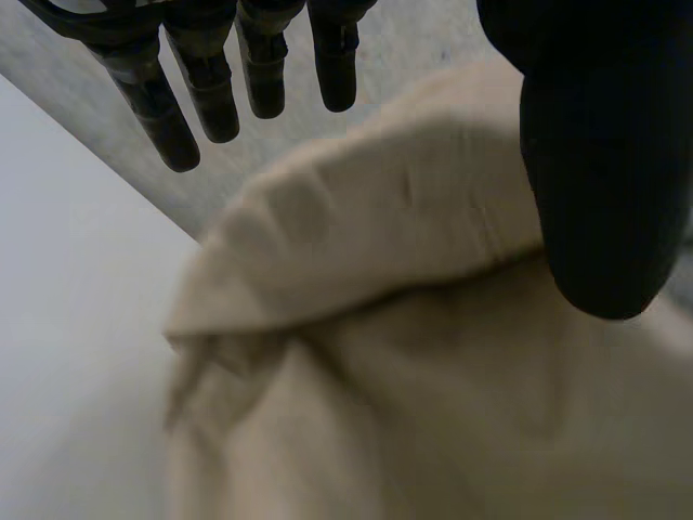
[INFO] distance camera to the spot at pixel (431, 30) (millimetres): 489
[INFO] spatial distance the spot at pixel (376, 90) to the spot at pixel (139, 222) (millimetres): 301
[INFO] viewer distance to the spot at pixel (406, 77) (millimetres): 496
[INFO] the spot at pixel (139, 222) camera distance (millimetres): 436
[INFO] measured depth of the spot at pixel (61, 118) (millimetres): 454
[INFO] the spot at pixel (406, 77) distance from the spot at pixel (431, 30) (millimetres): 59
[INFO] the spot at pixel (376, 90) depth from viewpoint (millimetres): 495
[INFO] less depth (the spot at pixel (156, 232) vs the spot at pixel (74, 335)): spot at pixel (74, 335)
